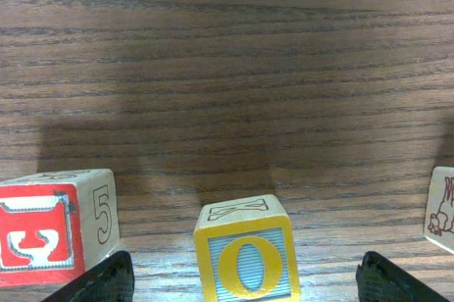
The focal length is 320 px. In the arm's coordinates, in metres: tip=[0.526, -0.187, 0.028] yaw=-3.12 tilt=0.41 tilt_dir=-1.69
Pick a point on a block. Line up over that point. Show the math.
Block: at (242, 234)
Spot straight below the gripper: (240, 271)
Offset right in the image ≈ 0.000 m
Offset up in the image ≈ 0.011 m
Image right, in the arm's axes = (cos(yaw), sin(yaw)) = (cos(-3.12), sin(-3.12)) = (-1.000, -0.022)
Image up, in the arm's axes = (-sin(yaw), cos(yaw)) = (0.022, -1.000)
Move = offset right · image right + offset up · image up = 0.000 · (-1.000, -0.022) + 0.011 · (0.022, -1.000) = (0.000, -0.011) m
Target = tip + move = (0.526, -0.187) + (0.000, -0.011) = (0.526, -0.198) m
Distance to move = √(0.000² + (-0.011)²) = 0.011 m
Lined up before moving (within 0.02 m)? 0.011 < 0.02, so yes
